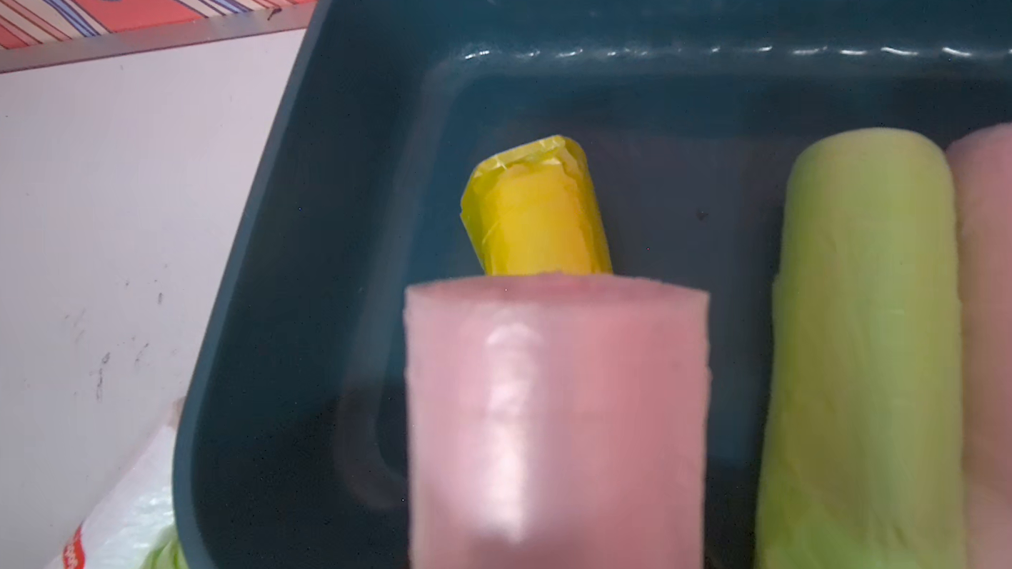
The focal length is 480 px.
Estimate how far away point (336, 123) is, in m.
0.220
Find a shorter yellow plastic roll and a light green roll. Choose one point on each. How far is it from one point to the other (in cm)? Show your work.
Shorter yellow plastic roll: at (536, 213), depth ≈ 17.8 cm
Light green roll: at (860, 375), depth ≈ 14.0 cm
Gap across the image ≈ 10.6 cm
Depth gap = 17.8 − 14.0 = 3.8 cm
Distance = √(gap across the image² + depth gap²) = √(10.6² + 3.8²) = 11.3 cm
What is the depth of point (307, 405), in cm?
20.8
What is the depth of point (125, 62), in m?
0.347
